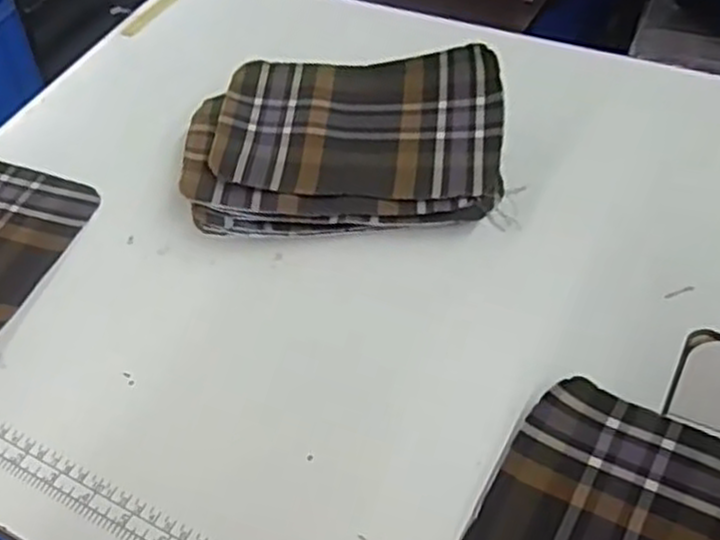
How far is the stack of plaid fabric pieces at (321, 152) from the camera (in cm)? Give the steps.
Endpoints: (183, 154), (503, 131)
True size ≈ 22.7 cm
Size in the image = √((503 − 183)² + (154 − 131)²) = 321 px
Focal length ≈ 740 px
Distance from the camera = focal length × true size / size in the image = 740 × 22.7 / 321 = 52.3 cm
